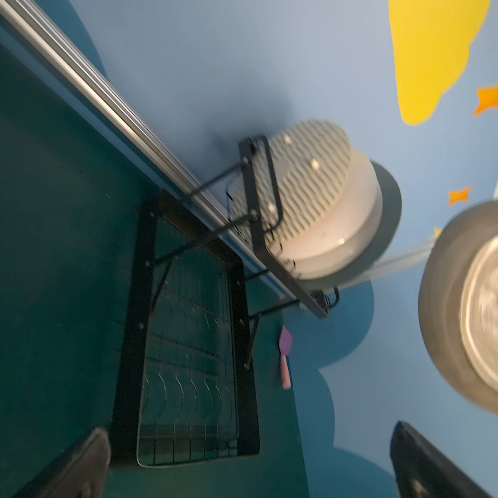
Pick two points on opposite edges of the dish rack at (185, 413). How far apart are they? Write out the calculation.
True span ~ 50.2 cm
Edges: (210, 460), (255, 137)
Apparent span = sqrt((255 - 210)**2 + (460 - 137)**2) = 326 px
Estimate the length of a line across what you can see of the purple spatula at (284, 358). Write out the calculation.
True span ~ 17.8 cm
Edges: (284, 388), (286, 328)
Apparent span = sqrt((286 - 284)**2 + (388 - 328)**2) = 60 px
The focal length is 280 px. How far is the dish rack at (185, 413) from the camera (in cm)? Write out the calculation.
Depth = focal length * true span / apparent span = 280 * 50.2 / 326 = 43.1 cm
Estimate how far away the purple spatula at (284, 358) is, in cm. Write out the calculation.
Depth = focal length * true span / apparent span = 280 * 17.8 / 60 = 83.1 cm
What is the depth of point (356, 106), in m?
0.51
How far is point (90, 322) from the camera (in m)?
0.38
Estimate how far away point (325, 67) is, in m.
0.46
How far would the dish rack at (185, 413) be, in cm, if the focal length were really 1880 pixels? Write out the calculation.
Depth = focal length * true span / apparent span = 1880 * 50.2 / 326 = 289.5 cm
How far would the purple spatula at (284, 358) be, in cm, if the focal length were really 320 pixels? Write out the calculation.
Depth = focal length * true span / apparent span = 320 * 17.8 / 60 = 94.9 cm
